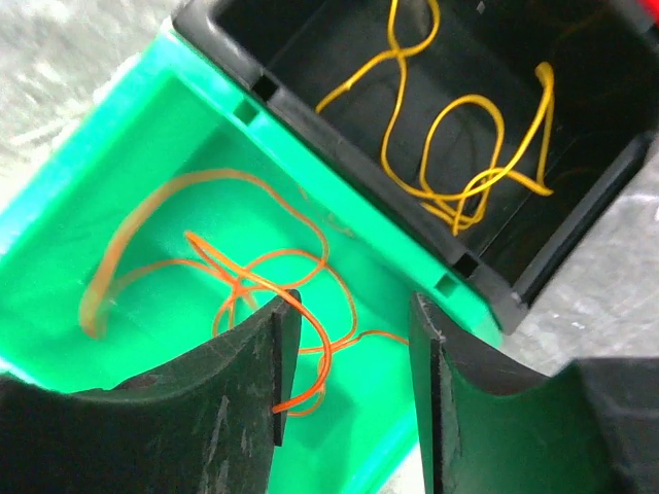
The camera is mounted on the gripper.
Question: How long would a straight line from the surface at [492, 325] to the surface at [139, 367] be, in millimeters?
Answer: roughly 150 millimeters

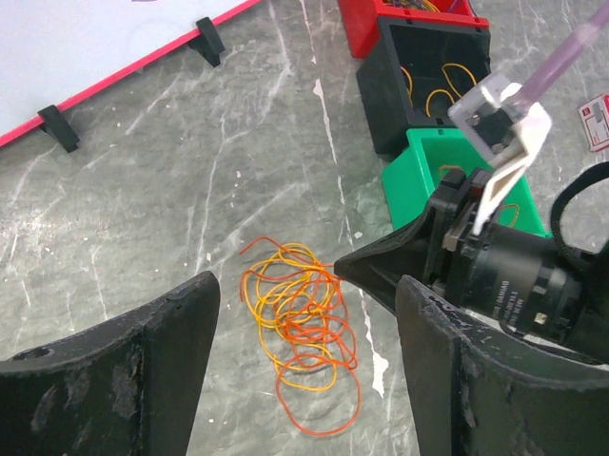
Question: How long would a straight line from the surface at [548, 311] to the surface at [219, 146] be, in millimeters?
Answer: roughly 298 millimeters

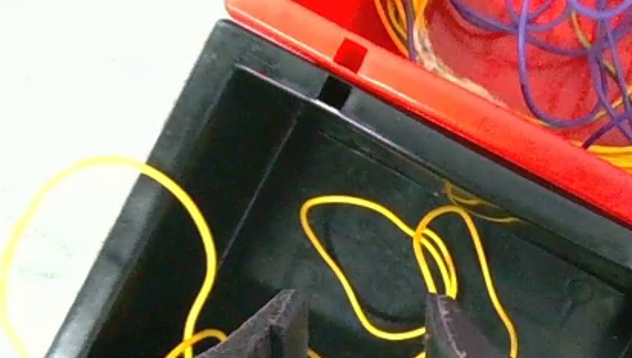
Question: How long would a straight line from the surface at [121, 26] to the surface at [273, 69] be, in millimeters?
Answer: roughly 115 millimeters

